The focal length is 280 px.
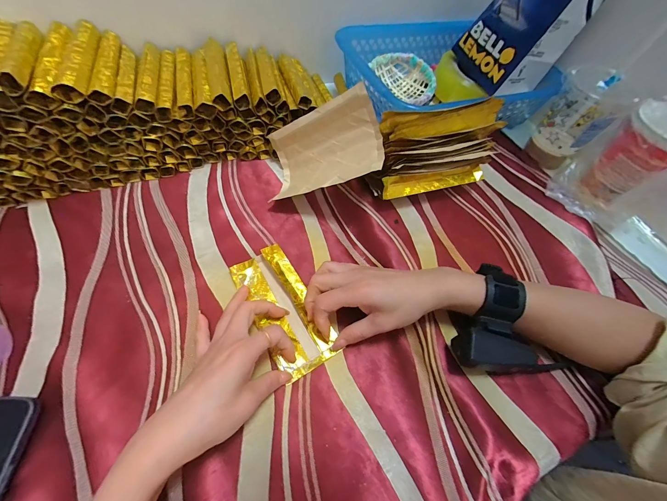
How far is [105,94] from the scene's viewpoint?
0.300 metres

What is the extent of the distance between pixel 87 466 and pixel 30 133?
334 millimetres

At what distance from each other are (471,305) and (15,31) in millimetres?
564

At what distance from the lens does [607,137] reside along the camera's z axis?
1.169 feet

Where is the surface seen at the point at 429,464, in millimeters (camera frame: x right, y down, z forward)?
(83, 185, 244)

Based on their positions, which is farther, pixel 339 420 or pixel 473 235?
pixel 473 235

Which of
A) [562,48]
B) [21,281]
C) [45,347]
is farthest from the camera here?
[562,48]

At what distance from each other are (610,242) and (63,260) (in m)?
0.678

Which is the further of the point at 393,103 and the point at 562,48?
the point at 562,48

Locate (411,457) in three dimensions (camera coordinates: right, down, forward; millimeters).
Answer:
(68, 180, 246)

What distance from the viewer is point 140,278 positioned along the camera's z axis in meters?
0.315

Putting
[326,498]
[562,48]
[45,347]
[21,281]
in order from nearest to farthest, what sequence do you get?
[326,498] < [45,347] < [21,281] < [562,48]

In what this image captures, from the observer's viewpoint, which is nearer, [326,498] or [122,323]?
[326,498]

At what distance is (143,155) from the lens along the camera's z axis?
1.180 feet

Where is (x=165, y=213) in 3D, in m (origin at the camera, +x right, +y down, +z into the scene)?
(-0.217, -0.048, 0.363)

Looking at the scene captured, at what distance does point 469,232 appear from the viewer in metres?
0.370

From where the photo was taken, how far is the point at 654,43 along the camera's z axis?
12.23 inches

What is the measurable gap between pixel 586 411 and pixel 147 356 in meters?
0.424

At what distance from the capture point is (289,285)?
317mm

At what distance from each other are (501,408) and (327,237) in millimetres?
254

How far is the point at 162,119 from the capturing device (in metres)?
0.340

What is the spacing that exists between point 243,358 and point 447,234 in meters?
0.281

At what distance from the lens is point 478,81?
0.457 m
